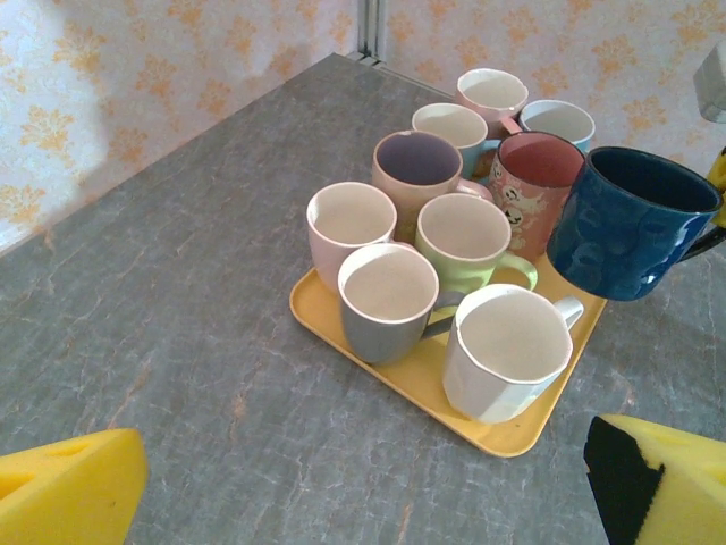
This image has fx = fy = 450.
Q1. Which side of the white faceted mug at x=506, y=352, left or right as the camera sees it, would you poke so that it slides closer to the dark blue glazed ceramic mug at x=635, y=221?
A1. Left.

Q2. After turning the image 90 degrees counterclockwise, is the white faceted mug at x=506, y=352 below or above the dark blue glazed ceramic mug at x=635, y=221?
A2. Below.

